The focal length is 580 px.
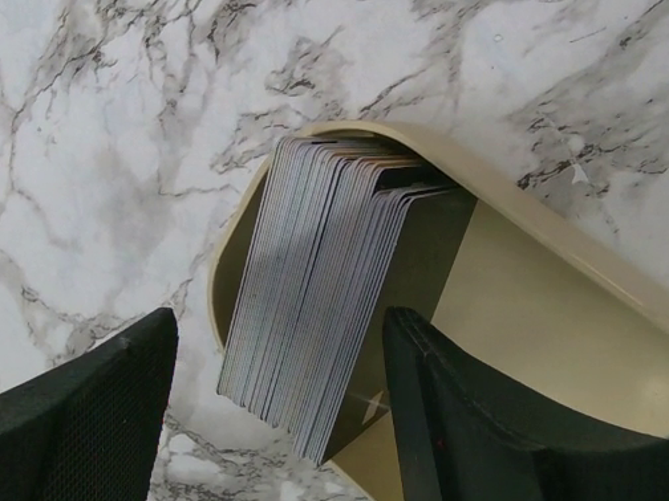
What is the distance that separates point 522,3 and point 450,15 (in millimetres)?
22

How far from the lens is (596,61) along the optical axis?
16.9 centimetres

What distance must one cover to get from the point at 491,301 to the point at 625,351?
4.2 cm

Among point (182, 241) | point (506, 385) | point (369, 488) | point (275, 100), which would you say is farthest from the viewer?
point (182, 241)

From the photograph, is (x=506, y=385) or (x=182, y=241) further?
(x=182, y=241)

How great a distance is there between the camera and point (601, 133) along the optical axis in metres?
0.172

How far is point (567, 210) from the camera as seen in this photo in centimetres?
18.1

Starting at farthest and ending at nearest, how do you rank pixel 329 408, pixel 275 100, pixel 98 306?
pixel 98 306 > pixel 275 100 > pixel 329 408

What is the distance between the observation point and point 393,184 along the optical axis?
14.9 cm

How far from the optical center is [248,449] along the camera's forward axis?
259mm

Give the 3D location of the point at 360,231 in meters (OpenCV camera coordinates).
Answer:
(0.006, -0.005, 0.147)

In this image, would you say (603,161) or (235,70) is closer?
(603,161)

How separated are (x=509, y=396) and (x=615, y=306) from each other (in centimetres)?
10.5

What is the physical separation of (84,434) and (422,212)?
98mm

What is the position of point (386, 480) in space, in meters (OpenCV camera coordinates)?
(0.017, 0.075, 0.187)

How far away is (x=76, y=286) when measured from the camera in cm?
28.7

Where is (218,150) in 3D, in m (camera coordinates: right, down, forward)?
(-0.048, -0.041, 0.232)

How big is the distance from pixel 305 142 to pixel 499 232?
7.3 centimetres

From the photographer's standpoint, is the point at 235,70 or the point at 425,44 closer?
the point at 425,44

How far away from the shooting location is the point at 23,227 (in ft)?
0.969

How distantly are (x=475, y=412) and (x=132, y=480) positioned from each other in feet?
0.223

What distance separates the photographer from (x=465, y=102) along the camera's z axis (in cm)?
18.7

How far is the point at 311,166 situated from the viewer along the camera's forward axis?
0.490 ft
